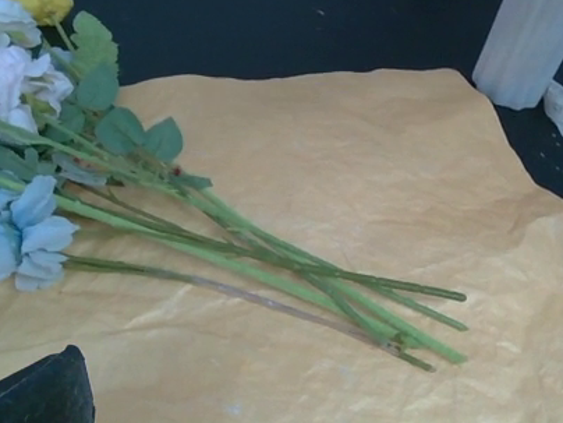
Measured against the claw, the bouquet at (17, 148) lies left.
In the pointing direction, the distance still to close between the jaws and the bouquet at (17, 148) is 29.2 cm.
